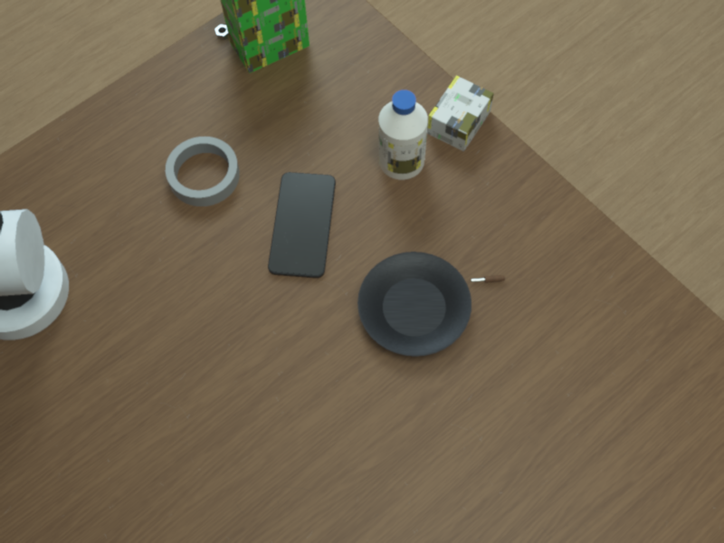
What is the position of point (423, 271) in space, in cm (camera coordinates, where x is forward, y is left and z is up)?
(119.9, -8.1, 0.1)

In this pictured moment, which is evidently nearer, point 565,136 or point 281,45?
point 281,45

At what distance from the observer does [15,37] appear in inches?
98.63

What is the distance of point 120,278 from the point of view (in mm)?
1213

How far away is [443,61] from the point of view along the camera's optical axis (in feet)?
8.02

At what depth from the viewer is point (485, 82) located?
241.1cm

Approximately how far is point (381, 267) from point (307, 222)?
0.405 feet

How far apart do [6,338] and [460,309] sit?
22.87 inches

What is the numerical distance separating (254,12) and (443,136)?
31.1cm

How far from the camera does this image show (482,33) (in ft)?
8.14

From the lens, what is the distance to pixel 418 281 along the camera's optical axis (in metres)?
1.20

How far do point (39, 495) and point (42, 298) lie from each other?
245 millimetres

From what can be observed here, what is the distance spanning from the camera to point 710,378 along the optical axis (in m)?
1.14

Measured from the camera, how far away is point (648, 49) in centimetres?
244.9

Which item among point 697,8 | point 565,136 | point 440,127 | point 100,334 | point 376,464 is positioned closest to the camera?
point 376,464

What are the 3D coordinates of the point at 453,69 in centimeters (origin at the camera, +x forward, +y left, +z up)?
(243.2, -24.4, 53.7)

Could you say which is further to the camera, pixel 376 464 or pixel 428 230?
pixel 428 230
